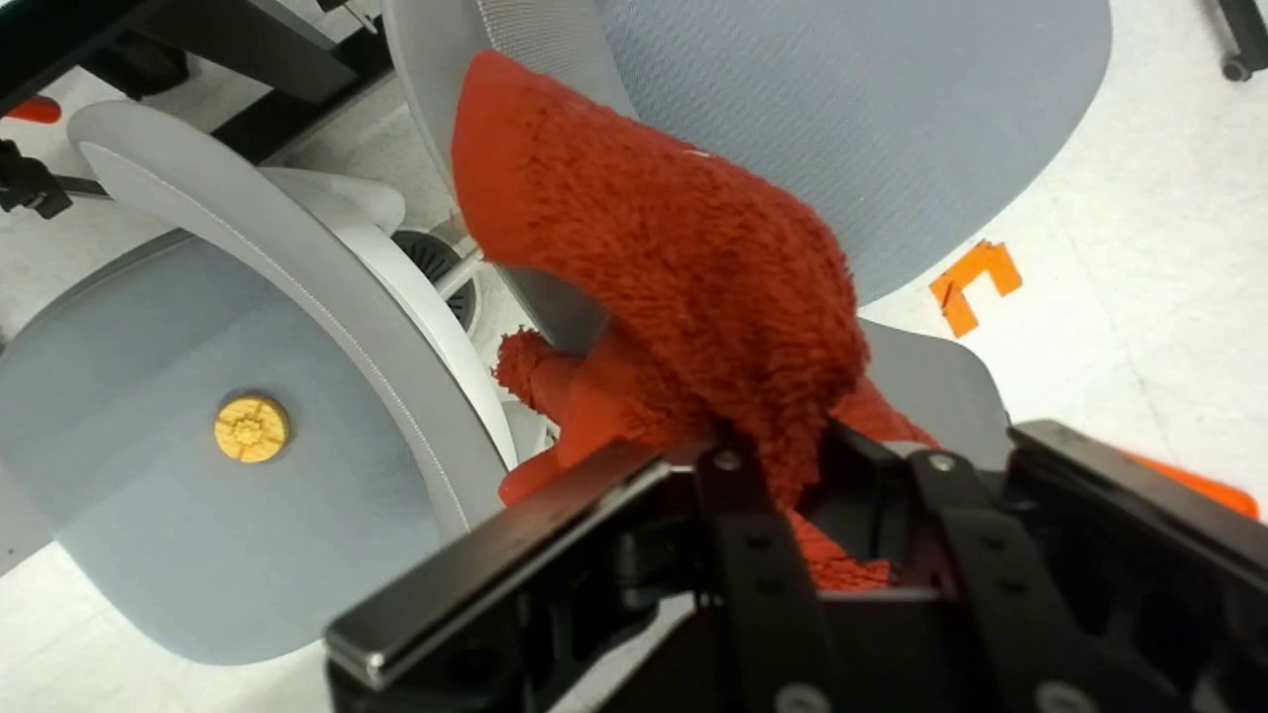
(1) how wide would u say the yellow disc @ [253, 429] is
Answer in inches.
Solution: 3.0 inches.
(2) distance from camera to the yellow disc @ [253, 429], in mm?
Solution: 777 millimetres.
